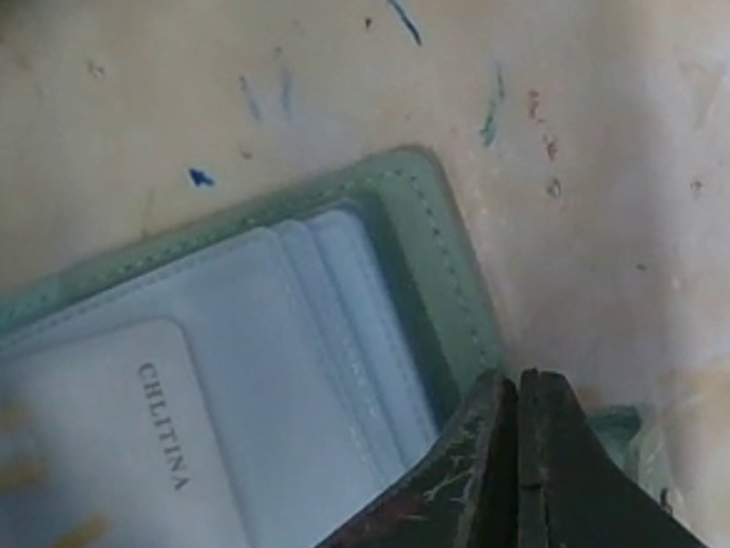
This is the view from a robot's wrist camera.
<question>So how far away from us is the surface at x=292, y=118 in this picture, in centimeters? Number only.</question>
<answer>16</answer>
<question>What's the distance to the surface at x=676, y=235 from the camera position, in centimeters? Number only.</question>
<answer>14</answer>
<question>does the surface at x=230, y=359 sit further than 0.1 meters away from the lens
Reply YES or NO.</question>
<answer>YES</answer>
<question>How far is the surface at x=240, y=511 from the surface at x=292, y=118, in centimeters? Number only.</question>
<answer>6</answer>
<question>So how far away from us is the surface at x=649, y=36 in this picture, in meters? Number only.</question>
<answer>0.14</answer>
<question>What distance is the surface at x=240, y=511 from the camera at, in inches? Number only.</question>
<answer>7</answer>
